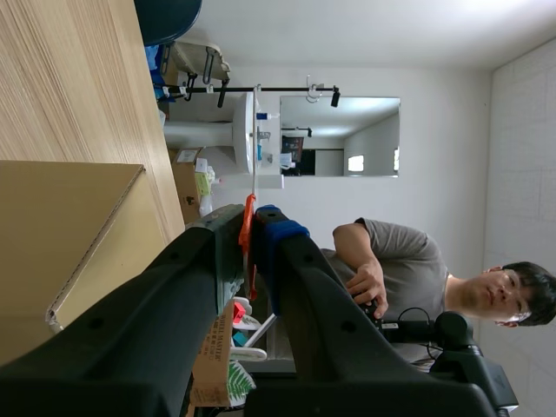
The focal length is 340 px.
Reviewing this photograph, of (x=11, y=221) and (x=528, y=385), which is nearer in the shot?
(x=11, y=221)

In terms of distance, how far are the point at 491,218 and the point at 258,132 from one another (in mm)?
1784

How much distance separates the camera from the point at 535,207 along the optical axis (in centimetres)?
202.4

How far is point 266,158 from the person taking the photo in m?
2.483

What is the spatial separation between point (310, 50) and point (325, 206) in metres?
1.075

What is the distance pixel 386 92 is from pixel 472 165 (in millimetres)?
827

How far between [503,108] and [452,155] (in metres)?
0.438

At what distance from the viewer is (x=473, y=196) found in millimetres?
2486

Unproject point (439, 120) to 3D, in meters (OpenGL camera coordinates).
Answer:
(1.131, 0.625, -2.444)

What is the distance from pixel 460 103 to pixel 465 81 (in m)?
0.161

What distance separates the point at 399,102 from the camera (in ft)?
8.013

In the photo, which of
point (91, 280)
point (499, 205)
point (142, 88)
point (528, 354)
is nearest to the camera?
point (91, 280)

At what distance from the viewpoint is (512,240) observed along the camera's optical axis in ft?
7.264

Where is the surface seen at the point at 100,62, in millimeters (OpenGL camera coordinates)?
(-182, 143, -334)

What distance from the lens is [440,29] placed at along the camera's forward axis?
1834 millimetres

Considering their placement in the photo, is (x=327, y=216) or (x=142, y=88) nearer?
(x=142, y=88)

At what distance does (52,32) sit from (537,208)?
8.024 feet

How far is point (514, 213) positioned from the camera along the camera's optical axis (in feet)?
7.201

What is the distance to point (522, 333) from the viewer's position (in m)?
2.136

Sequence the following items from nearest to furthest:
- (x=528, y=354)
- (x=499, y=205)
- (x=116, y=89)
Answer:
(x=116, y=89) → (x=528, y=354) → (x=499, y=205)

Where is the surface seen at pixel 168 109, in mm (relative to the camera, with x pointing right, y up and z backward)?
(-799, 672, -2351)

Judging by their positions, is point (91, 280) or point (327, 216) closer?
point (91, 280)

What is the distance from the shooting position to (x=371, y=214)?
8.333 feet
